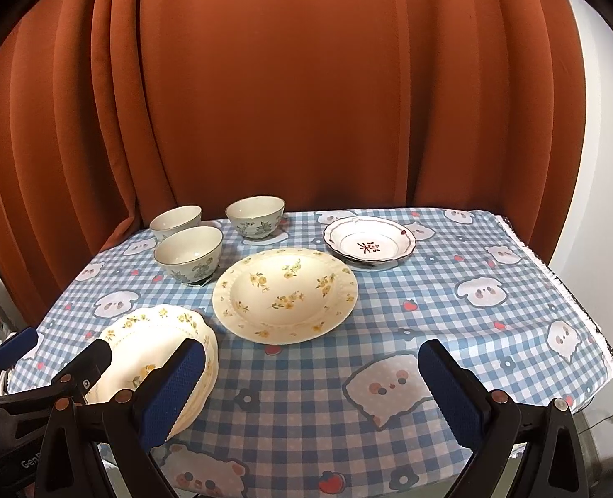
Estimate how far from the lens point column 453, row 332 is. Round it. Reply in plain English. Judging by eye, point column 453, row 332 is 29 centimeters from the camera.
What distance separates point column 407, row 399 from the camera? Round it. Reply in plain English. Judging by eye, point column 407, row 399 is 23 centimeters from the camera.
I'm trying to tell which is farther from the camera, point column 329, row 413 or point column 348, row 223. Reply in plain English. Checking point column 329, row 413 against point column 348, row 223, the farther from the camera turns out to be point column 348, row 223.
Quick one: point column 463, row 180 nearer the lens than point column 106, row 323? Nope
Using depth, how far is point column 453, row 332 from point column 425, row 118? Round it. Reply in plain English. The Euclidean distance from point column 453, row 332 to point column 425, row 118 measures 50 centimeters.
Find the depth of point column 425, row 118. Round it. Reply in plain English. Seen from the camera, point column 425, row 118 lies at a depth of 52 centimeters.
